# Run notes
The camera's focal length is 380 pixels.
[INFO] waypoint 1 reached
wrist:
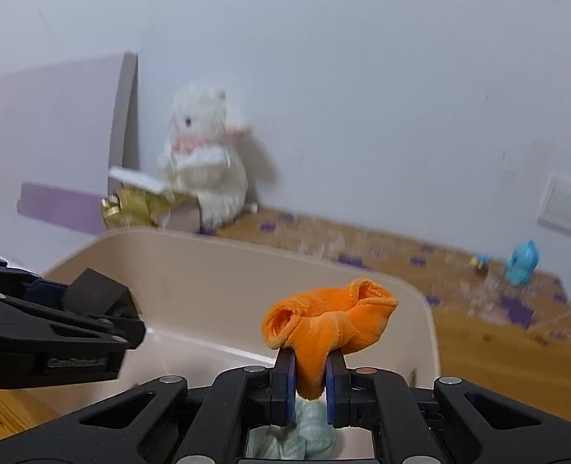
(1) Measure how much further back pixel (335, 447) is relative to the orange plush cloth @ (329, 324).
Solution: about 14.1 cm
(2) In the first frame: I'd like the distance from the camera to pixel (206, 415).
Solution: about 7.2 cm
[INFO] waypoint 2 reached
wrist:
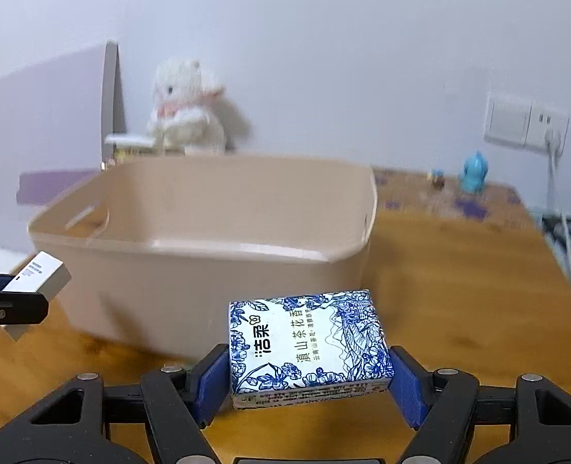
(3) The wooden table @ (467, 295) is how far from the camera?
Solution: about 37.0 cm
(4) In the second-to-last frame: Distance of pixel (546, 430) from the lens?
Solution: about 5.4 cm
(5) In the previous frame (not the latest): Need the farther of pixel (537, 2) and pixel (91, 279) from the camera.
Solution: pixel (537, 2)
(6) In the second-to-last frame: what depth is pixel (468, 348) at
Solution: about 39.0 cm
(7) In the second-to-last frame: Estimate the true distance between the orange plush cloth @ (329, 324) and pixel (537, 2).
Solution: about 60.2 cm
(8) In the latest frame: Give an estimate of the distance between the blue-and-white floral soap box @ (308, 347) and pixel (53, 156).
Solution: about 93.5 cm
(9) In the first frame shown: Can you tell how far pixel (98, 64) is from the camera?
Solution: about 67.0 cm
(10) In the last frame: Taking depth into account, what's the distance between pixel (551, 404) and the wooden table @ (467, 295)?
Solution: about 33.0 cm
